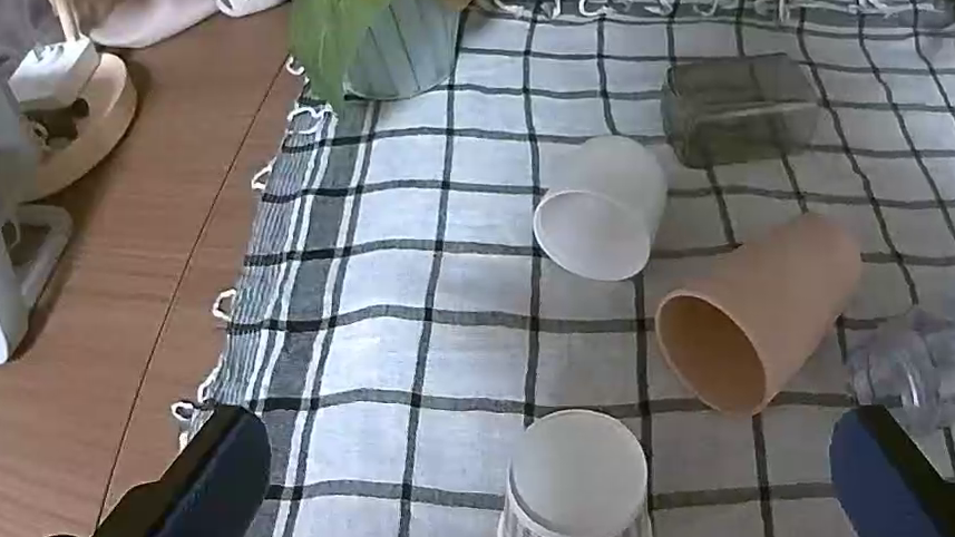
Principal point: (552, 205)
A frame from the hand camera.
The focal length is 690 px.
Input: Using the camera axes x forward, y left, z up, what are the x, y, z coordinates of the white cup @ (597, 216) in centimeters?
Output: (37.6, -2.6, 0.0)
